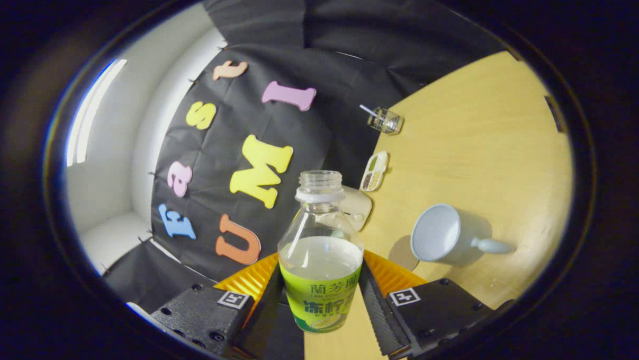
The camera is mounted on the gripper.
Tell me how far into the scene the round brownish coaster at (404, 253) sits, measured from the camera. 11.6 inches
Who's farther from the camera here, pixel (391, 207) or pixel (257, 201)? pixel (257, 201)
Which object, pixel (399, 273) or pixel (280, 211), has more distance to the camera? pixel (280, 211)
